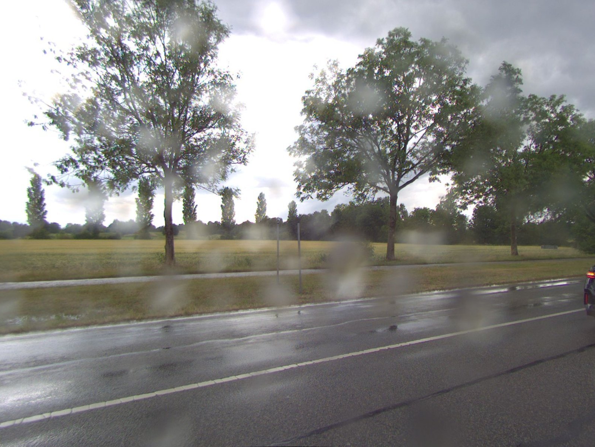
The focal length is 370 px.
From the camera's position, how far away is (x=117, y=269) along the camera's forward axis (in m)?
14.5

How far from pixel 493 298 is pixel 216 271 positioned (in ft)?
34.3

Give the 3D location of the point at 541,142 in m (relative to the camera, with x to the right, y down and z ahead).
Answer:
(16.90, -5.39, 25.67)

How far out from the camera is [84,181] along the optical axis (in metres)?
14.5

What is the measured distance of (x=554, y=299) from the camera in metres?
5.57

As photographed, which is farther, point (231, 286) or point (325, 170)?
point (325, 170)

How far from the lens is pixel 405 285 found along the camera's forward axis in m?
11.0

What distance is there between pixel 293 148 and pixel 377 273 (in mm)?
12095

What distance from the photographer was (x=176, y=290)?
9.89 metres

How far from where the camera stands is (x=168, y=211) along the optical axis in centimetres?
1677

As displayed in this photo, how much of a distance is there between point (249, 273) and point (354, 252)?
10362 millimetres

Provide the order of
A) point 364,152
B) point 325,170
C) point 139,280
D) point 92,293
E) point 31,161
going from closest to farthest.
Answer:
point 92,293, point 139,280, point 31,161, point 325,170, point 364,152

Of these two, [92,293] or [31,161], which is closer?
[92,293]

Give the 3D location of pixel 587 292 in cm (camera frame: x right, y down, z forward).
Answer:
(407, 92, 519)

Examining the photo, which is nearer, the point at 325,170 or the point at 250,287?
the point at 250,287

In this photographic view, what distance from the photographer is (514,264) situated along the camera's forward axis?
18.8 metres

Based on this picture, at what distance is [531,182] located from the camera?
82.2 feet

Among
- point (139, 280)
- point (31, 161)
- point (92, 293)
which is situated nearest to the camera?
point (92, 293)

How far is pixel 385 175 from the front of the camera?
23.6m

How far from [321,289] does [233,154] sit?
374 inches

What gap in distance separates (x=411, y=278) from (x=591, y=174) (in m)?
31.7

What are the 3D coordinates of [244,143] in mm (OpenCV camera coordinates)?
(-2515, -3654, 17504)

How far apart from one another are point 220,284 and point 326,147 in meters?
9.73
